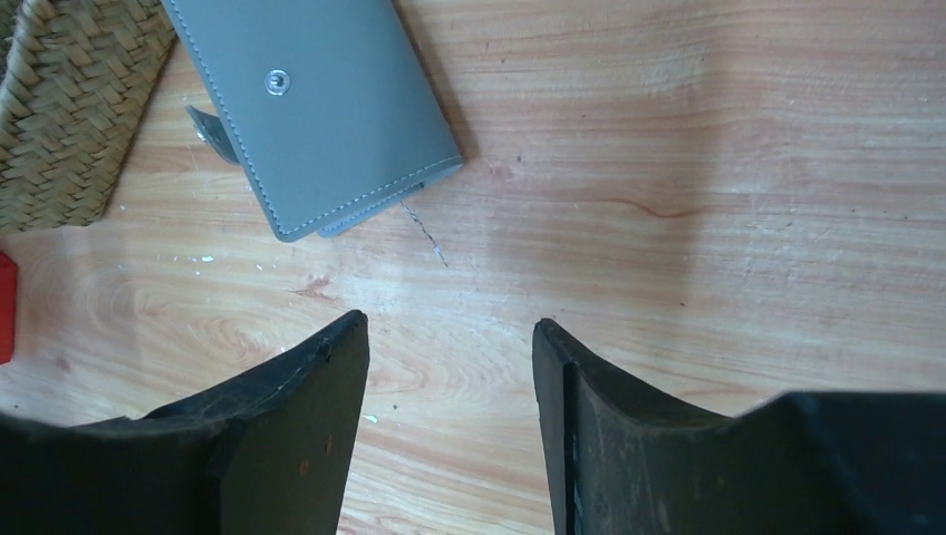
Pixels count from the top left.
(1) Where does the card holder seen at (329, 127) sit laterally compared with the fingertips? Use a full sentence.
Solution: The left/right gap between the gripper fingers and the card holder measures 4.3 centimetres left.
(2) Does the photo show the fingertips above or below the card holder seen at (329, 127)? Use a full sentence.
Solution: The fingertips appear below the card holder seen at (329, 127) in the photo.
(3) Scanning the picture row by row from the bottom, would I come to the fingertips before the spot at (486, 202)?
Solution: Yes.
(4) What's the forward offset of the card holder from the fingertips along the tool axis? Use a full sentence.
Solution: The remaining forward travel before the fingers are even with the card holder is 6.2 centimetres.
